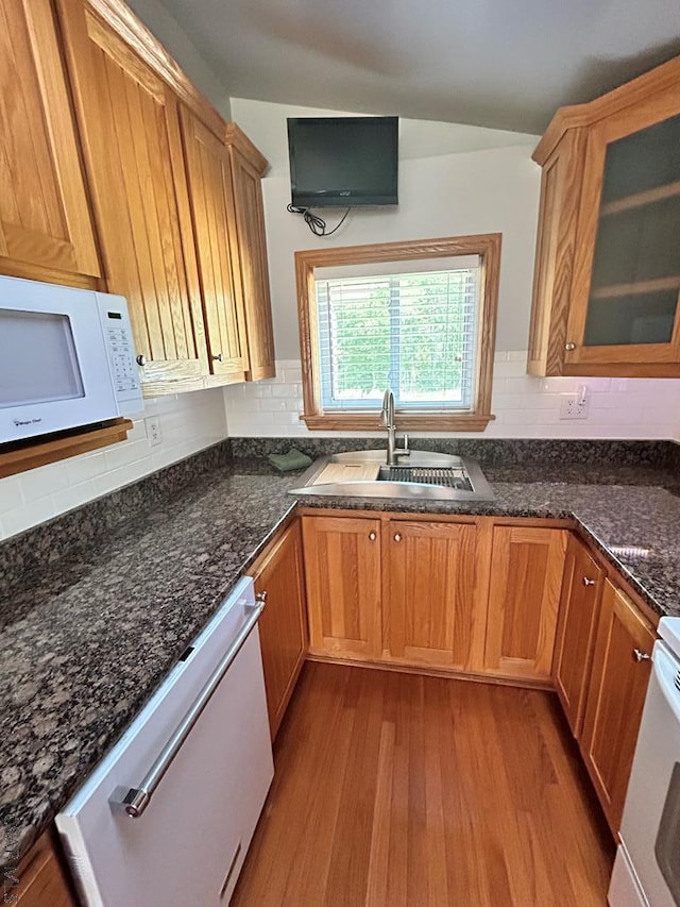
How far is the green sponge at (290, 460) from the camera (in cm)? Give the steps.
Edges: (271, 466), (309, 456)
Physical size ≈ 20.3 cm
Size in pixels = √((309 - 271)² + (466 - 456)²) = 39 px
Focal length ≈ 410 px
Depth = focal length × physical size / size in pixels = 410 × 20.3 / 39 = 213.4 cm
